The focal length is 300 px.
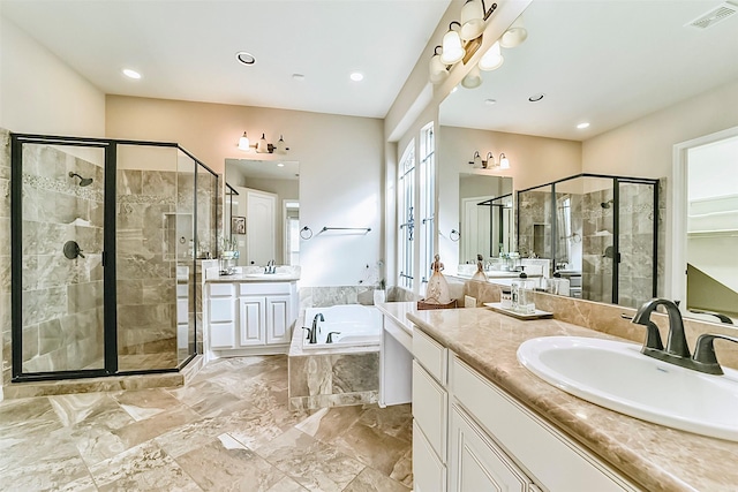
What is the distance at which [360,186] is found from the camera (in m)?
3.69

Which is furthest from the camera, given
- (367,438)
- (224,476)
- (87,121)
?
(87,121)

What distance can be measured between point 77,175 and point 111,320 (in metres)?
1.36

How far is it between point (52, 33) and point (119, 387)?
2830mm

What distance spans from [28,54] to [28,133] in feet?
1.96

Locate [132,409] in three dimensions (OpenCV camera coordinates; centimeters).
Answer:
(-170, 118, 213)

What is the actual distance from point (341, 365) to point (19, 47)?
11.2 ft

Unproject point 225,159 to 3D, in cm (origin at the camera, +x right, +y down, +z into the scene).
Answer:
(-165, -100, 341)

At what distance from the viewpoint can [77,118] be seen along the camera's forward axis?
9.18 ft

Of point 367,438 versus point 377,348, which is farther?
point 377,348

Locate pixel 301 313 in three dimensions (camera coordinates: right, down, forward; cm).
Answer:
(-79, 80, 346)

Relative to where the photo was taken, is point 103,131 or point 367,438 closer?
point 367,438

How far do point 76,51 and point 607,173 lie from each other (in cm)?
386

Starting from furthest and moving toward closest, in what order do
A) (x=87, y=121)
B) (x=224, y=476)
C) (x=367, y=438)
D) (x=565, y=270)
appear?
(x=87, y=121), (x=367, y=438), (x=224, y=476), (x=565, y=270)

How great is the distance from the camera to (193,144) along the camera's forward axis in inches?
130

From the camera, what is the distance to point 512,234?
1.54 meters

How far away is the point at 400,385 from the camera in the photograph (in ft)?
7.28

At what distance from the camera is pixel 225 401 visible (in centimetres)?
225

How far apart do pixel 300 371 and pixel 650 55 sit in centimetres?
235

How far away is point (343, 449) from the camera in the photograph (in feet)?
5.66

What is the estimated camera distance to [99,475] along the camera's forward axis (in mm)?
1529

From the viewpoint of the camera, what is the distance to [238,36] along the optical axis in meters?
2.29

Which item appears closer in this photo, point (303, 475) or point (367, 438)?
point (303, 475)
